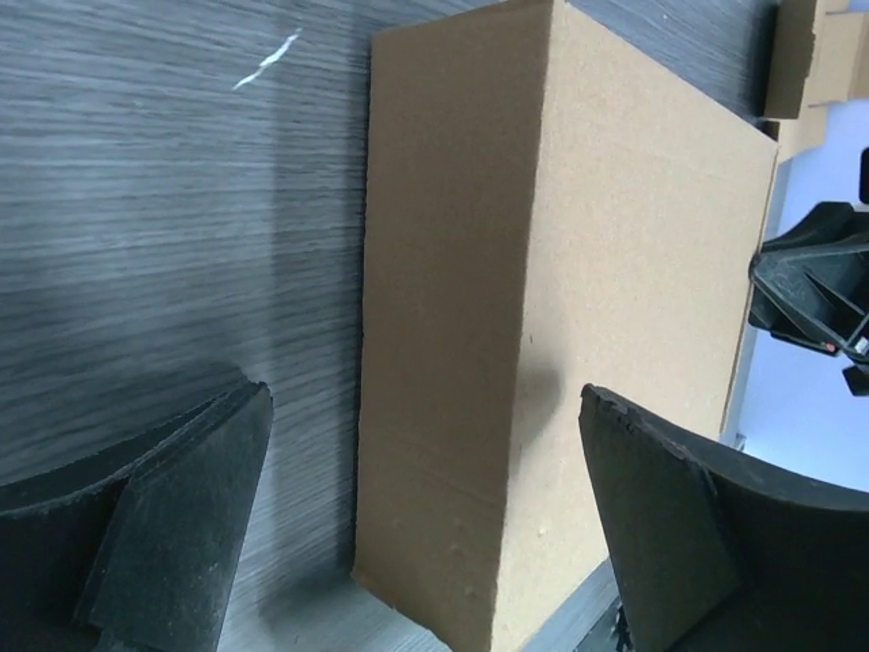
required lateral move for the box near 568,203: right
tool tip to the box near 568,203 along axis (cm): 2.9
